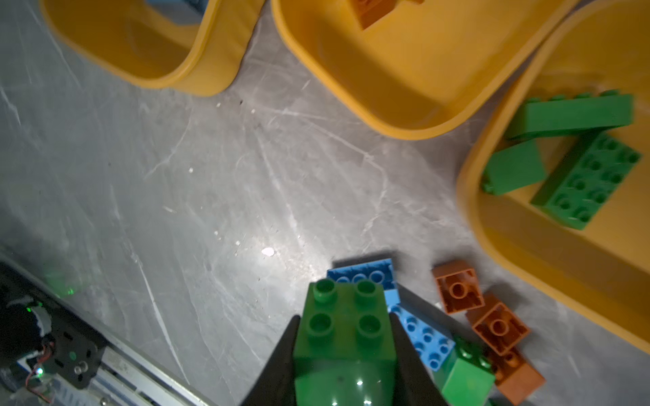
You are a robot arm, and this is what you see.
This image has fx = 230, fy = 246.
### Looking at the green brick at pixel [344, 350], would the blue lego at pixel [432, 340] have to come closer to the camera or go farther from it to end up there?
Closer

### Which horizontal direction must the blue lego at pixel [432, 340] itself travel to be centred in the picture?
Left

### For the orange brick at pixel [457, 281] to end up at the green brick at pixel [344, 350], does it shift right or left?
Left

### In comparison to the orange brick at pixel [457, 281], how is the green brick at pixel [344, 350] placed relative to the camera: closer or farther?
Closer

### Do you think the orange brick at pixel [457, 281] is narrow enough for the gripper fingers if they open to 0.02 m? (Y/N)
N

